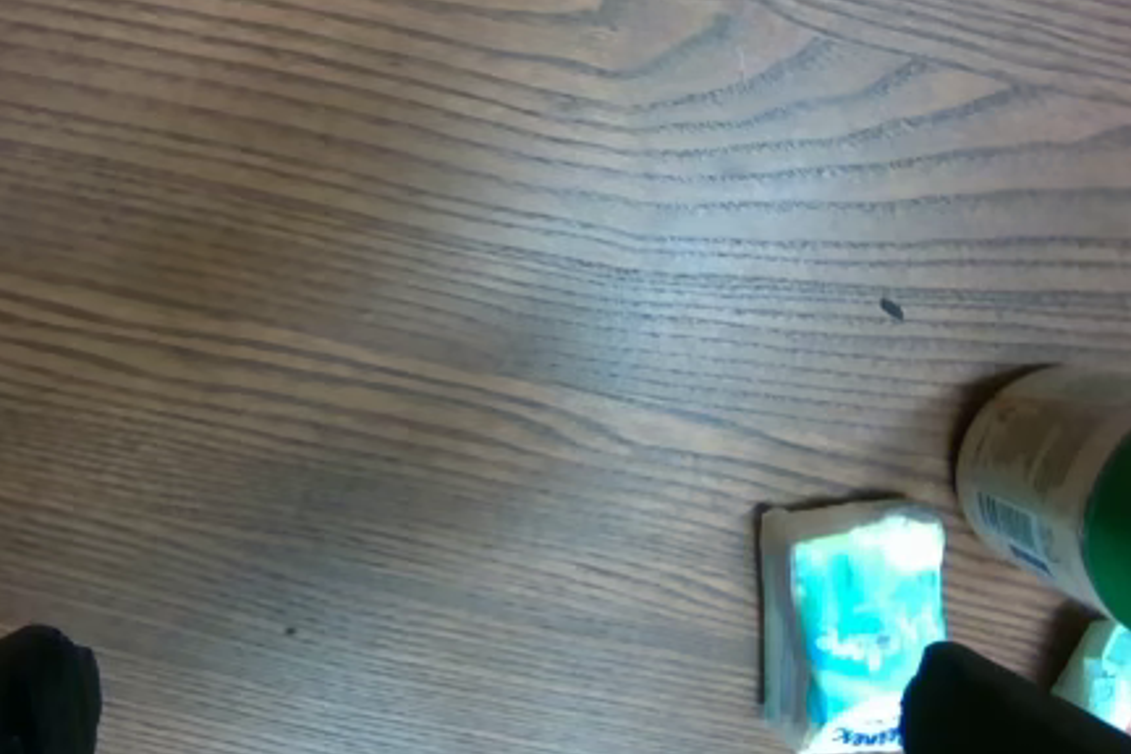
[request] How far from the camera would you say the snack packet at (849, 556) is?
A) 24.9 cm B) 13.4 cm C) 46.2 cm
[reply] A)
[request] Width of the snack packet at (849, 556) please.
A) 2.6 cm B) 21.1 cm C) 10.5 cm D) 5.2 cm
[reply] D)
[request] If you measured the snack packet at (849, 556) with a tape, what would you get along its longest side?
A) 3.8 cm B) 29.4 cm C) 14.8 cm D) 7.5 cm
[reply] D)
